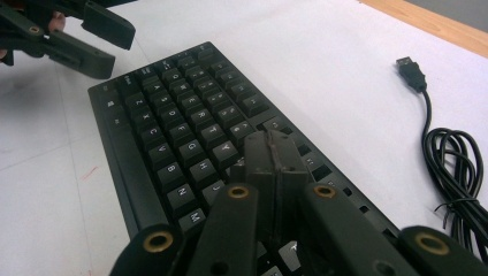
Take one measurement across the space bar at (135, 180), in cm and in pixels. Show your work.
Real size ≈ 1.6 cm
Opposite edges: (124, 184), (148, 176)
Apparent size = √((148 − 124)² + (184 − 176)²) = 25 px
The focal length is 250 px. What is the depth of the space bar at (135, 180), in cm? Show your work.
Distance from the camera = focal length × real size / apparent size = 250 × 1.6 / 25 = 16.0 cm
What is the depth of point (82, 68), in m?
0.19
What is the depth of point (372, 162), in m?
0.18
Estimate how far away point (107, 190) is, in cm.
17.7
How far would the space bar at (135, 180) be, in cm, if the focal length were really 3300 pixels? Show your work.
Distance from the camera = focal length × real size / apparent size = 3300 × 1.6 / 25 = 211.2 cm
